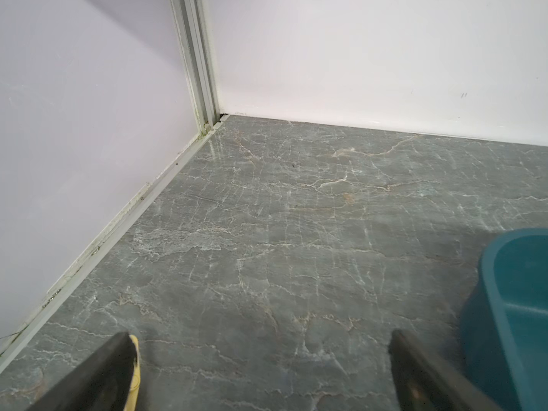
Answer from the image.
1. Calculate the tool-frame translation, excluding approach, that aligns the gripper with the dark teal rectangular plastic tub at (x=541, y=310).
0.200 meters right; 0.057 meters down
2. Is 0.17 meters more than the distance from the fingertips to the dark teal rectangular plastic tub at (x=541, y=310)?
no
